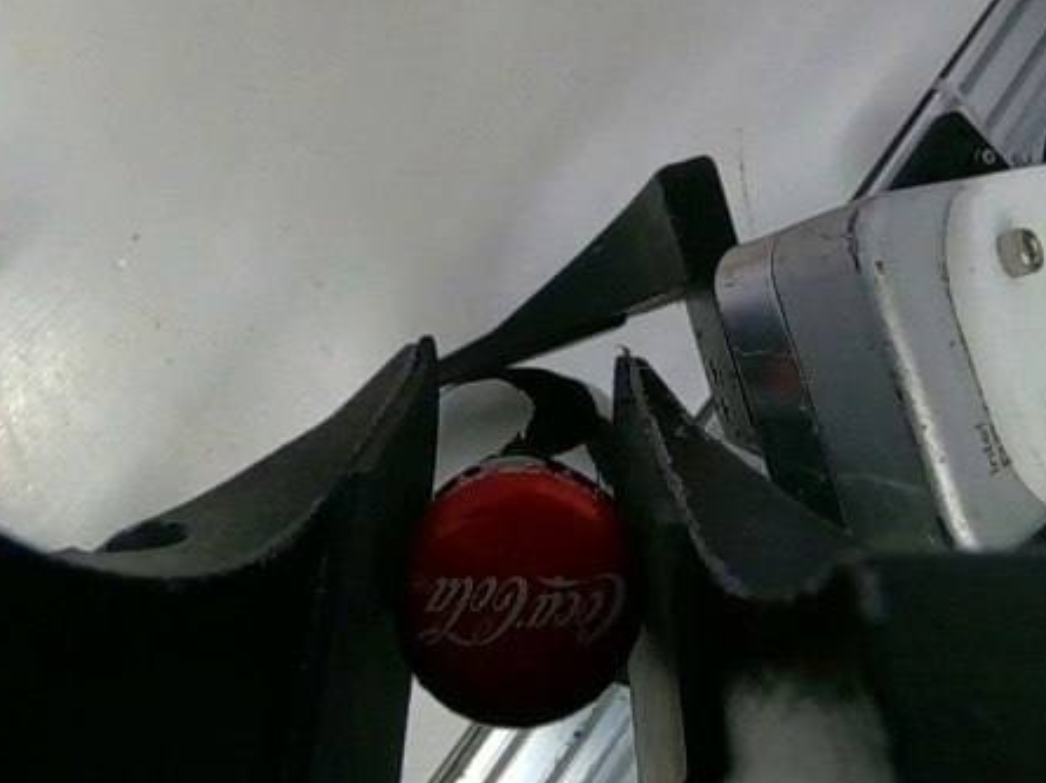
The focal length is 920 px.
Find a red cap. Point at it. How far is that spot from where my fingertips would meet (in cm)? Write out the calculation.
Where the fingertips would meet: pixel (533, 372), depth ≈ 14.9 cm
Red cap: pixel (518, 614), depth ≈ 10.3 cm
Forward = object depth − fingertip depth = 10.3 − 14.9 = -4.6 cm
Right of the fingertips ≈ 0.0 cm
Down from the fingertips ≈ 2.2 cm
Straight-line distance = √(forward² + right² + down²) = √((-4.6)² + 0.0² + 2.2²) = 5.1 cm
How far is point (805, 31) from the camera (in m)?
0.558
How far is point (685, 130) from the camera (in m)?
0.527
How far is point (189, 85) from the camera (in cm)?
43.9
